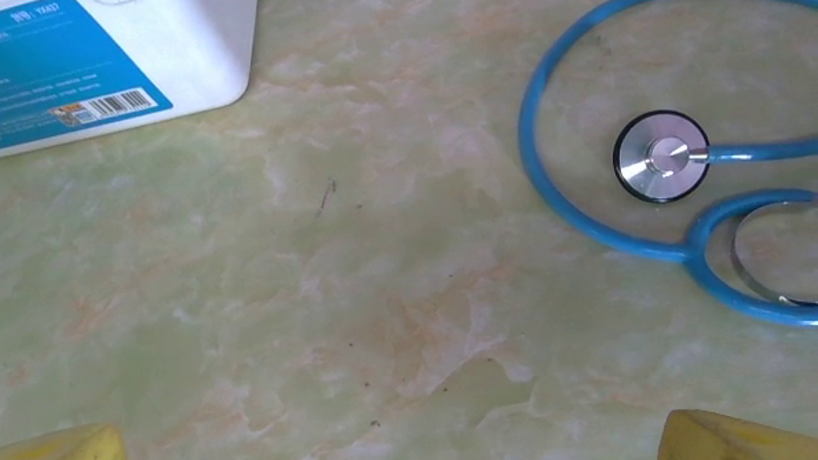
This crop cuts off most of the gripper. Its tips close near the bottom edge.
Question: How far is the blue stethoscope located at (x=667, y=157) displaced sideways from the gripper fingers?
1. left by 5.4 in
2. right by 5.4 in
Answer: 2

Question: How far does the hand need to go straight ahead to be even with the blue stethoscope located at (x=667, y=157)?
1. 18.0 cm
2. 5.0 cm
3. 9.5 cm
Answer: 1

